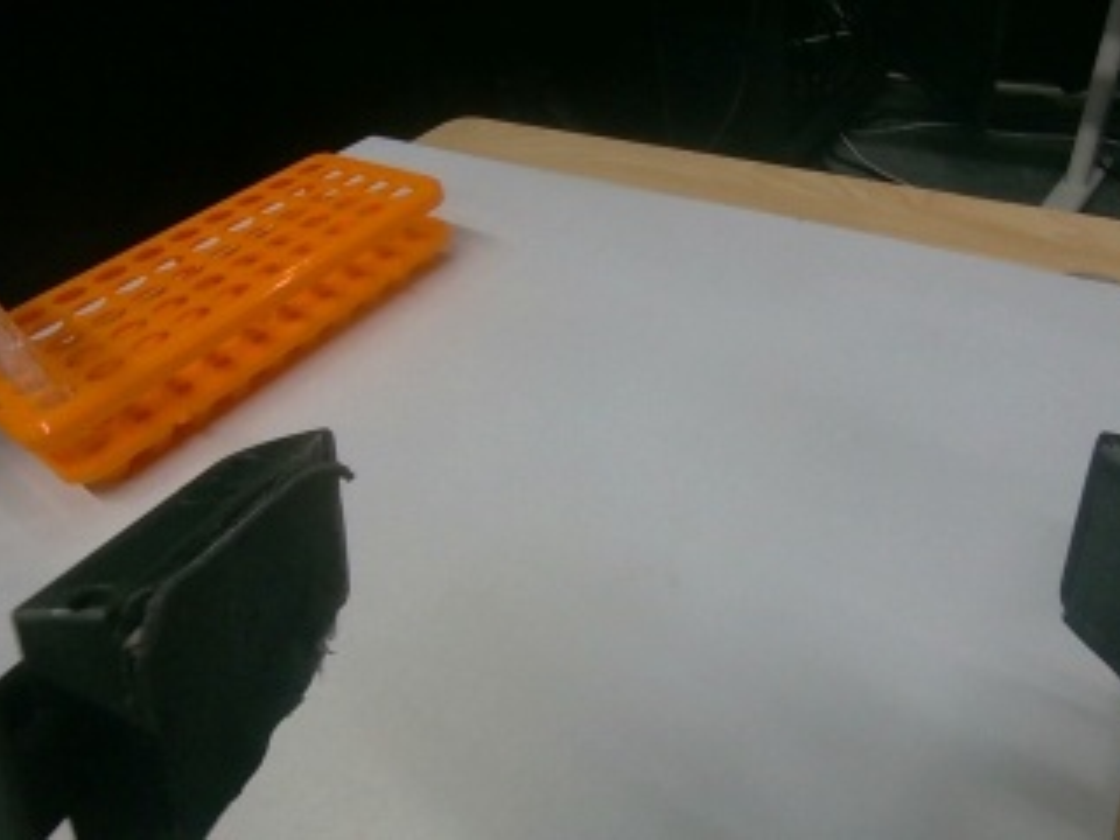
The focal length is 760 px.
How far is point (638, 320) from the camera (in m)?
0.388
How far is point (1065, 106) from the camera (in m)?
1.847
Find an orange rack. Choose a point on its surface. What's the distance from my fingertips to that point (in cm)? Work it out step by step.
Where the fingertips would meet: pixel (685, 463), depth ≈ 11.2 cm
Orange rack: pixel (159, 334), depth ≈ 35.9 cm
Ahead = object depth − fingertip depth = 35.9 − 11.2 = 24.7 cm
Right of the fingertips ≈ -23.0 cm
Down from the fingertips ≈ -4.7 cm
Straight-line distance = √(ahead² + right² + down²) = √(24.7² + (-23.0)² + (-4.7)²) = 34.1 cm
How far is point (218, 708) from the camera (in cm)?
6.4
